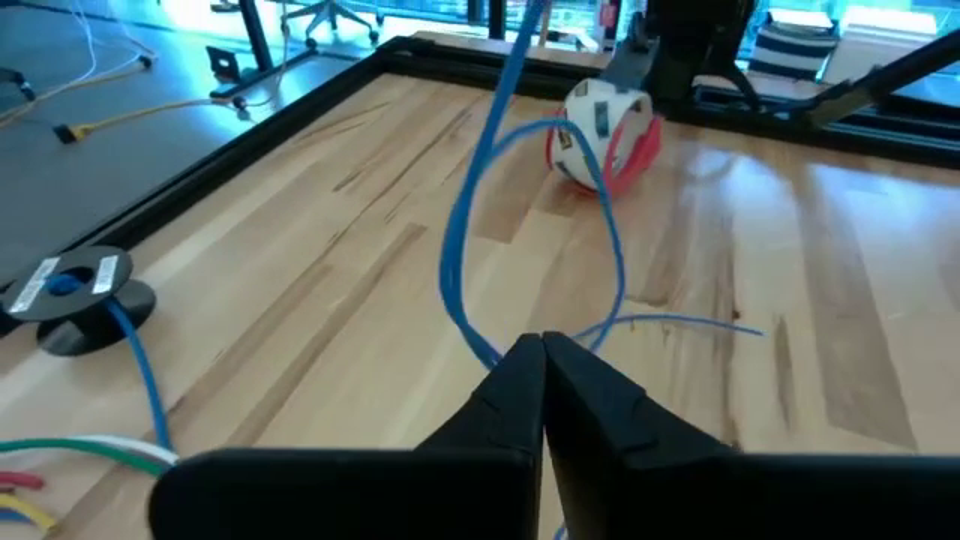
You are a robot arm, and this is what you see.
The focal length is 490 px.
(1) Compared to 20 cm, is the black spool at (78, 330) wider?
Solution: no
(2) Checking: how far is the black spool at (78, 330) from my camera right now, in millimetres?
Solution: 310 mm
